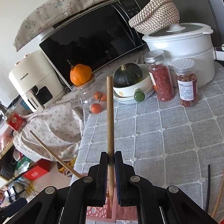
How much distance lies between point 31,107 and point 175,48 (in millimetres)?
674

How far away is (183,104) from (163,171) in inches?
7.47

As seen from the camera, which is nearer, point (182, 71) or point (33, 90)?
point (182, 71)

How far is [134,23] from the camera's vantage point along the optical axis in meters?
0.298

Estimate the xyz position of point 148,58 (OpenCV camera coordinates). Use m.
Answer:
(0.089, -0.134, 0.278)

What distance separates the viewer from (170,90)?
1.069ft

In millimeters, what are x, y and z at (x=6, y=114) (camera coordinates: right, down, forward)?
(-610, -7, 523)

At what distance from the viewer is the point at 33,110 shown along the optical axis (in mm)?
563

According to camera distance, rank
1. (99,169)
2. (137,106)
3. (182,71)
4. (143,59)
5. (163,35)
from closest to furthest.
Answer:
(99,169) < (182,71) < (163,35) < (137,106) < (143,59)

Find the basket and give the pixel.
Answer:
(103,209)

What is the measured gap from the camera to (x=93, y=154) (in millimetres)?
331

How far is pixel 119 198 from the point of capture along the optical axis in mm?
63

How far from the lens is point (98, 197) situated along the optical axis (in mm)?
62

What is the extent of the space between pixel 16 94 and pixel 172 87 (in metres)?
0.947

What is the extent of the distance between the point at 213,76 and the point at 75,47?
50.4 cm

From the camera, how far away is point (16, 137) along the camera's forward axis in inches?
21.99

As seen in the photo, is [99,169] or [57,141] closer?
[99,169]

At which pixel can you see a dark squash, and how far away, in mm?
(128, 77), 375 mm

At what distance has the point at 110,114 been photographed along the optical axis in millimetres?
127

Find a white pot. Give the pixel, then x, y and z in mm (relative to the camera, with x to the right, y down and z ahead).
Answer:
(187,49), at (186, -163, 239)
